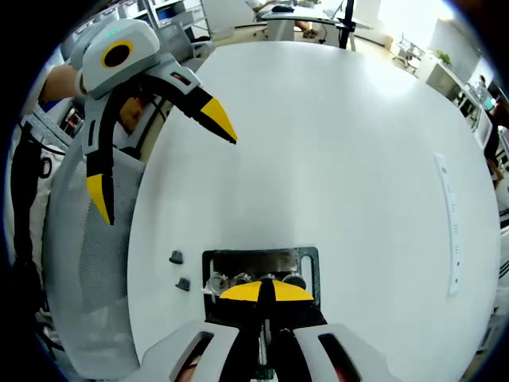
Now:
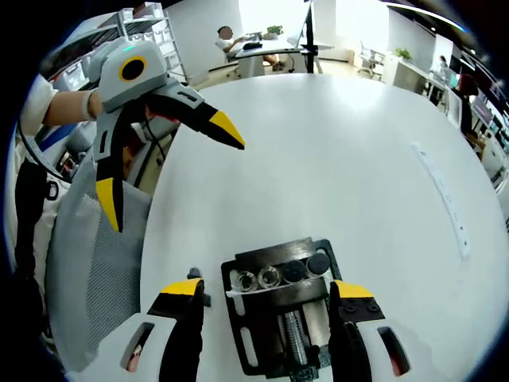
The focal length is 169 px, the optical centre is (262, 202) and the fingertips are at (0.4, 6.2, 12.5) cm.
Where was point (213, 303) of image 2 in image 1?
[191, 289]
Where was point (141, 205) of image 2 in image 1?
[134, 172]
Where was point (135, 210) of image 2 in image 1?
[128, 178]
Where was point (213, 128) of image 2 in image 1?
[204, 118]
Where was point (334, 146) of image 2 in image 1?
[351, 139]
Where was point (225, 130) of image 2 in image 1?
[216, 122]
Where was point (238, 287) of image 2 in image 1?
[211, 288]
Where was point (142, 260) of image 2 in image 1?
[132, 231]
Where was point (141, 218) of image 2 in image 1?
[133, 185]
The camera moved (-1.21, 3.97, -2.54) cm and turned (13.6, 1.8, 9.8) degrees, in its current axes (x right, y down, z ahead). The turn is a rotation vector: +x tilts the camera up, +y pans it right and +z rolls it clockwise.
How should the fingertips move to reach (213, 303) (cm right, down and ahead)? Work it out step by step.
In image 1: (191, 289)
Lens distortion: large, but it has little effect on this depth
With the camera's turn undone = (191, 289) rotated by (-13.6, -1.8, -9.8) degrees = (194, 364)
Parallax in y = 364 - 303 = 61 px
Pixels from centre = 364 - 202 = 162 px
Depth = (focal length * move down - pixels from centre * move ahead) / parallax = (169 * 3.97 - 162 * (-2.54)) / 61 = (670.93 - (-411.48)) / 61 = 1082.41 / 61 = 17.7 cm
Right of the camera: about -6.1 cm
Down from the camera: about 12.6 cm
From the fingertips = (right, down, depth) - fingertips = (-6.1, 12.6, 17.7) - (0.4, 6.2, 12.5) = (-6.5, 6.4, 5.2) cm
Between the fingers? no
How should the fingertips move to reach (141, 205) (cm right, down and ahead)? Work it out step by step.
In image 1: (134, 172)
Lens distortion: large, but it has little effect on this depth
With the camera's turn undone = (134, 172) rotated by (-13.6, -1.8, -9.8) degrees = (125, 235)
Parallax in y = 235 - 205 = 30 px
Pixels from centre = 235 - 202 = 33 px
Depth = (focal length * move down - pixels from centre * move ahead) / parallax = (169 * 3.97 - 33 * (-2.54)) / 30 = (670.93 - (-83.82)) / 30 = 754.75 / 30 = 25.2 cm
Right of the camera: about -22.2 cm
Down from the camera: about 0.6 cm
From the fingertips = (right, down, depth) - fingertips = (-22.2, 0.6, 25.2) - (0.4, 6.2, 12.5) = (-22.6, -5.6, 12.7) cm
Between the fingers? no
